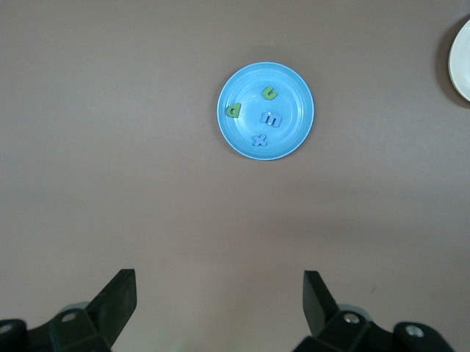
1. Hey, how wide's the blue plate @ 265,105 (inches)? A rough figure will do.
Best guess: 8 inches.
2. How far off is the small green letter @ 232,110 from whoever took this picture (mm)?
About 603 millimetres from the camera.
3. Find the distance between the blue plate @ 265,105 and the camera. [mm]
I'd estimate 606 millimetres.
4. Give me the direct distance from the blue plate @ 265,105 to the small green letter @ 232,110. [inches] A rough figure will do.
3 inches or so.
